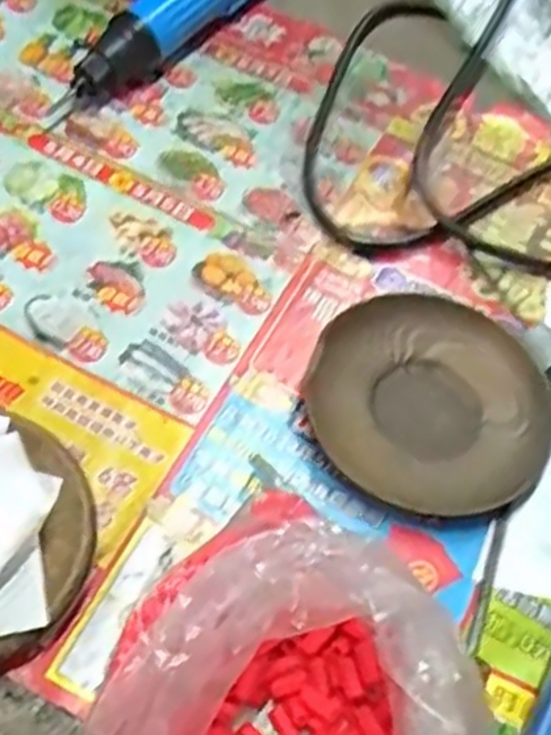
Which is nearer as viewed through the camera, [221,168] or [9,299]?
[9,299]

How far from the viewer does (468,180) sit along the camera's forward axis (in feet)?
1.606

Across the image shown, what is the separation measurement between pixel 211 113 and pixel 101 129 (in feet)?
0.210

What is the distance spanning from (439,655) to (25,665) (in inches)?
6.39

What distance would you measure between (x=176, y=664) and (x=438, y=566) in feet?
0.478

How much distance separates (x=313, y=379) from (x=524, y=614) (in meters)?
0.141

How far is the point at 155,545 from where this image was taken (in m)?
0.354

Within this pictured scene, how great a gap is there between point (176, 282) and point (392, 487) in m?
0.151

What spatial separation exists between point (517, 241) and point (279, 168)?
0.450 ft

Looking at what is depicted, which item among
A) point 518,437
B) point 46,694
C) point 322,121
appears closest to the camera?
point 46,694

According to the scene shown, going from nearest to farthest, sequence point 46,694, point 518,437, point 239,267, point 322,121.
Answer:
1. point 46,694
2. point 518,437
3. point 239,267
4. point 322,121

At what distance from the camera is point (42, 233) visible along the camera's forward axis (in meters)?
0.437

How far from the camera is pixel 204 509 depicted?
0.366m

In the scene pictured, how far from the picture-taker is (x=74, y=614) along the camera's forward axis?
1.091 feet

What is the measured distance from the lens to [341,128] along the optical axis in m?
0.501

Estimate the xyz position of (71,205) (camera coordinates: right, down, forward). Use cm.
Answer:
(-10.8, -8.5, 44.9)

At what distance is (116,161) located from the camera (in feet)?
1.535

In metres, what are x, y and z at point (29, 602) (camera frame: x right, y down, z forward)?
(-0.095, 0.091, 0.316)

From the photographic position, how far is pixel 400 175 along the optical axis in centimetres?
48.7

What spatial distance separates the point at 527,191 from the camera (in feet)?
1.628

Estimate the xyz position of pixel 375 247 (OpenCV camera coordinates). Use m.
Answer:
(0.053, -0.063, 0.460)

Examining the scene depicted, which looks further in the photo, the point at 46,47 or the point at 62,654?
the point at 46,47

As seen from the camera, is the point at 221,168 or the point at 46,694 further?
the point at 221,168
